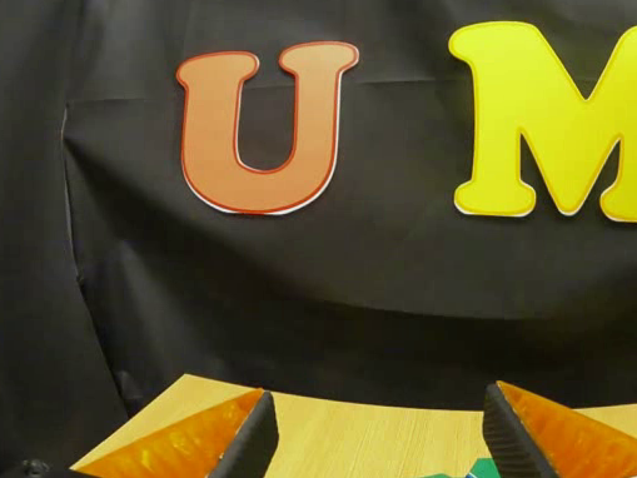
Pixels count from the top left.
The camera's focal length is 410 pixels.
Does pixel 416,258 lie beyond 400 millimeters of the camera?

Yep.

How far away from the viewer does pixel 607,260 sit? Tell me briefly.

425 millimeters from the camera.

Check whether the distance from the camera to pixel 128,179 is below 300 millimeters.

Nope.

